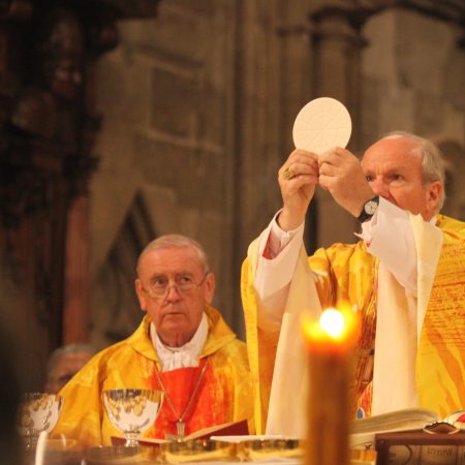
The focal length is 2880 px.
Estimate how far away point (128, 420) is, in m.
8.49
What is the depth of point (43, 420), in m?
8.59
